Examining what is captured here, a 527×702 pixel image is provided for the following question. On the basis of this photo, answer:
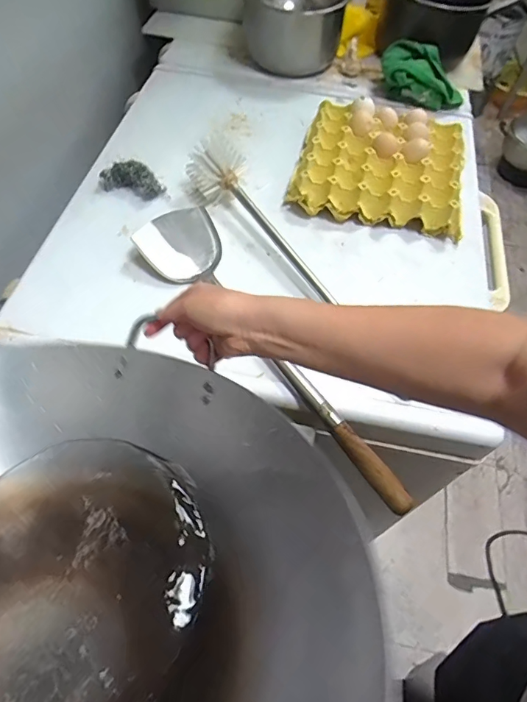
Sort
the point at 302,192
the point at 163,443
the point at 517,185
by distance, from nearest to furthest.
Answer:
1. the point at 163,443
2. the point at 302,192
3. the point at 517,185

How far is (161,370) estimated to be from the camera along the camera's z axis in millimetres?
487

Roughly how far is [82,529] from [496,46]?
7.908 feet

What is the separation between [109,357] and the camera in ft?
1.595

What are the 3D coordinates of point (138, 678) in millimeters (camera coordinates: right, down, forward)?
(-98, 257, 365)

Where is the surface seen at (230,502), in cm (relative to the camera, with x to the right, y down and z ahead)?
(-3.2, 14.4, 43.9)

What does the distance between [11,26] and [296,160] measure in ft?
3.006

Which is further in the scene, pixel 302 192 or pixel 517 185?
pixel 517 185

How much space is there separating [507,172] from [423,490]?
201.8cm

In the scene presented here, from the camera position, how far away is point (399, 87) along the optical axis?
38.79 inches

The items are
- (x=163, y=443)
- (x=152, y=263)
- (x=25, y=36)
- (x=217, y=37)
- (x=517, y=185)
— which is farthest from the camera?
(x=517, y=185)

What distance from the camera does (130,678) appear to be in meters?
0.365

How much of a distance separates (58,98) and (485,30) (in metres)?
1.642

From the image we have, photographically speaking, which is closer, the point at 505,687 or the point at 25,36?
the point at 505,687

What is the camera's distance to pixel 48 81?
127.0cm

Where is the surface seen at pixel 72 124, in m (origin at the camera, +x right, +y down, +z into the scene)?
(-0.553, -0.655, 1.329)

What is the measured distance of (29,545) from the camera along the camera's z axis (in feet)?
1.399

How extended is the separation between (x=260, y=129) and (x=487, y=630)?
2.996 feet

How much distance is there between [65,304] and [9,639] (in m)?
0.462

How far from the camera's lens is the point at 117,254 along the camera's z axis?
0.753 metres

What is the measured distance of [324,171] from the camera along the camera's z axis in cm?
80.3

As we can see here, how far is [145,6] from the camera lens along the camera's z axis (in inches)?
48.17

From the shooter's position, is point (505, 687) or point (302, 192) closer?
point (505, 687)
